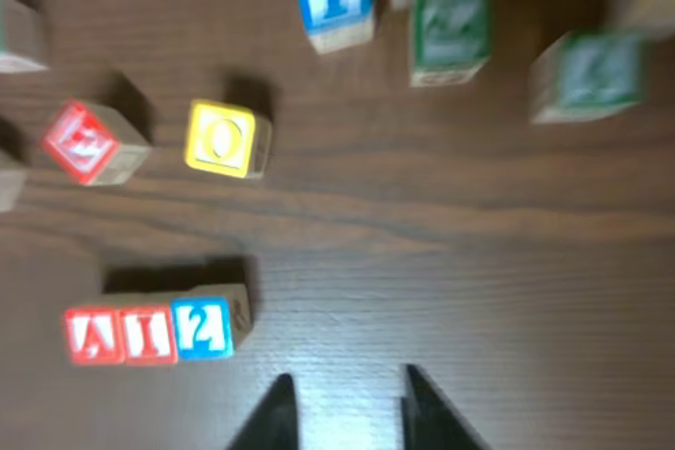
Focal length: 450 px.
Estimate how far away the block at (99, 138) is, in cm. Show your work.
Real size ≈ 3.8 cm
Endpoints: (69, 172), (121, 116)
Size in the image = √((121 − 69)² + (172 − 116)²) = 76 px
Distance = focal length × real size ÷ size in the image = 450 × 3.8 ÷ 76 = 22.5 cm
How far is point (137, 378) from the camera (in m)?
0.263
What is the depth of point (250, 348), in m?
0.251
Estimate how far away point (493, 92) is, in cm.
21.6
